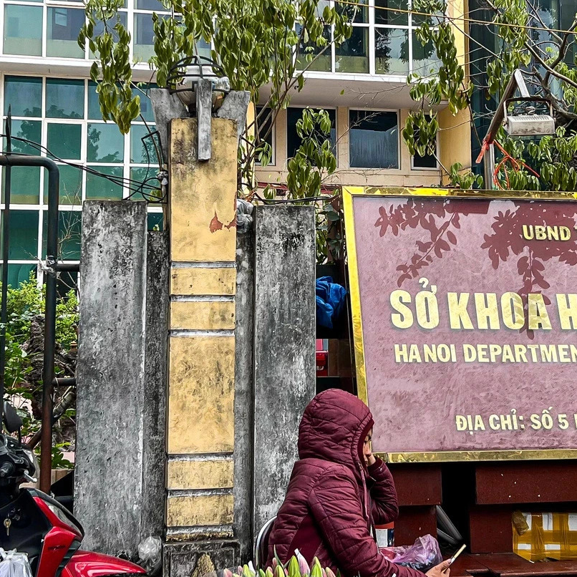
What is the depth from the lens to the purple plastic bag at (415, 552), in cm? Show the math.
Edge pixels: (392, 562), (439, 548)
Real span across the line of sight ≈ 18.6 cm
Span in pixels = sqrt((439 - 392)^2 + (562 - 548)^2) = 49 px
Focal length ≈ 970 px
Distance from the camera = focal length * real span / span in pixels = 970 * 18.6 / 49 = 368.2 cm
